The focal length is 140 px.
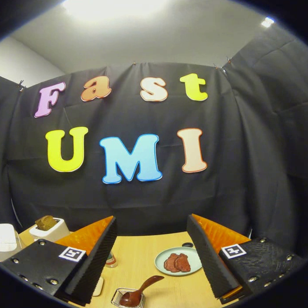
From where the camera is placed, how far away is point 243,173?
2.732 ft

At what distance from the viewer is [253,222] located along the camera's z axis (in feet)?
2.141

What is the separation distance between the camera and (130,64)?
97.3cm

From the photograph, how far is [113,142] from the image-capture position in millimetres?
833

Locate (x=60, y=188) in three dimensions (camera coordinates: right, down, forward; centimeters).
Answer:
(-60.7, 25.2, 75.1)

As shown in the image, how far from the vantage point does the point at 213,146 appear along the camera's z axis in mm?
879

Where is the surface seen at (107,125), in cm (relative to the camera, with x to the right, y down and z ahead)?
(-29.7, -21.1, 85.1)

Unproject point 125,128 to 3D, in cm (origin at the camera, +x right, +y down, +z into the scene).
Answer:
(-18.0, -18.4, 86.0)

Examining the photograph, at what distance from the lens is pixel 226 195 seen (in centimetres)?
80.2

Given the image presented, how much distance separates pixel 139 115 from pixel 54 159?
2.136ft

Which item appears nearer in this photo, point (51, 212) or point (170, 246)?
point (170, 246)

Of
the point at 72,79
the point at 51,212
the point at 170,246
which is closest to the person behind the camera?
the point at 170,246

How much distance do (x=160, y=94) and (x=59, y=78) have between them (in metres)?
0.914

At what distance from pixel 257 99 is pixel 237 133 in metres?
0.357

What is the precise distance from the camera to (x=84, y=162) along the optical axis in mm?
798

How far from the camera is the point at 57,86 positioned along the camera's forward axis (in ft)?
2.762

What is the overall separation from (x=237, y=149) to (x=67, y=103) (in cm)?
129.0

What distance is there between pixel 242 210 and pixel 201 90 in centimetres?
106.7

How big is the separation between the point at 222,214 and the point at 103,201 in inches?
29.98

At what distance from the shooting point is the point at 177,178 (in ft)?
2.708

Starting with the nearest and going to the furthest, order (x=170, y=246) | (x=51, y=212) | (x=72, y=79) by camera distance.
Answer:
(x=170, y=246) → (x=51, y=212) → (x=72, y=79)

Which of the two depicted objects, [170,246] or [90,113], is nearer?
[170,246]

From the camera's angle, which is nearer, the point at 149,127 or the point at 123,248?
the point at 123,248
